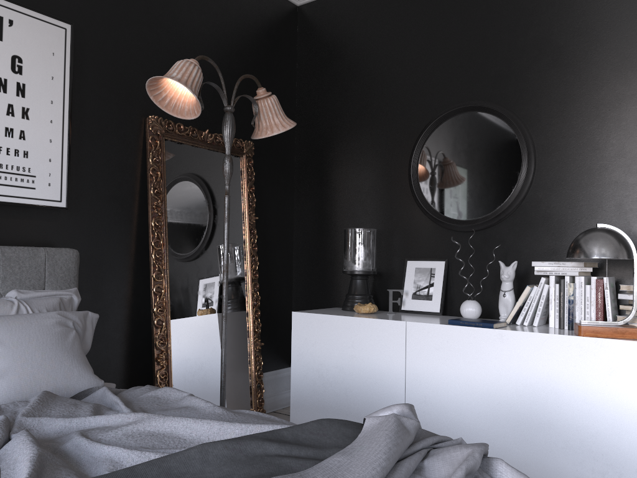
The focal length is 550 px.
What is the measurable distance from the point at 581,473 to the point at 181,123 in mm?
3217

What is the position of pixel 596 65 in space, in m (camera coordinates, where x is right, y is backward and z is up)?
(1.74, -3.45, 1.16)

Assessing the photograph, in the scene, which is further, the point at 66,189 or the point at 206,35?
the point at 206,35

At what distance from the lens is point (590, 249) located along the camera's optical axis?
9.20 feet

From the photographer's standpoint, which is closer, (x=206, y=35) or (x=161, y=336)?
(x=161, y=336)

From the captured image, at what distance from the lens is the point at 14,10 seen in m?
2.92

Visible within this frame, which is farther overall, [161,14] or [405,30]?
[405,30]

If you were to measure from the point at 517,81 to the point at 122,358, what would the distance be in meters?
3.18

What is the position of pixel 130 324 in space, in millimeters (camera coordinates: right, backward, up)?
(-1208, -3539, -478)

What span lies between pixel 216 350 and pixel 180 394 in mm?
1686

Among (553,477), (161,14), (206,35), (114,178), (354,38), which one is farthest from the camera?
(354,38)

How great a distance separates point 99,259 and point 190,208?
730 mm

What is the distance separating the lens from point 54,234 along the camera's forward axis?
3140mm

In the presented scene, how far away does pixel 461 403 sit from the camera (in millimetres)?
3228

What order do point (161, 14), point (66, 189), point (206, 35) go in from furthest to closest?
point (206, 35) → point (161, 14) → point (66, 189)

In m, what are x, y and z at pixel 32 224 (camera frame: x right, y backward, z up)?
(-1.58, -3.04, 0.14)

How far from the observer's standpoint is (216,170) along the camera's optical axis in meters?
4.07

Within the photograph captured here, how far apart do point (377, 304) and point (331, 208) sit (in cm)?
90

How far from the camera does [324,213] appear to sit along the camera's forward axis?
15.3 feet

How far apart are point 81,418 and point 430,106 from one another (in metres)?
3.26

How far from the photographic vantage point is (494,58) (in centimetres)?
384

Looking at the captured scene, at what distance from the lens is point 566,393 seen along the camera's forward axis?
2.89m

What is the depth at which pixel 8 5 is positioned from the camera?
289 centimetres
